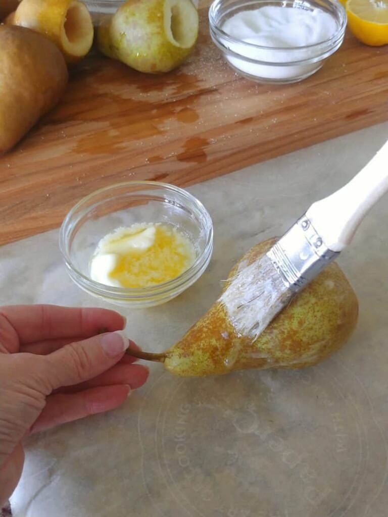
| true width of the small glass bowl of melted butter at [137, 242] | 9 cm. |
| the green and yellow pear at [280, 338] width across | 6 cm. |
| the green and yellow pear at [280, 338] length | 11 cm. |
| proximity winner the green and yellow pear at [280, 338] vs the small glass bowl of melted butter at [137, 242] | The green and yellow pear. |
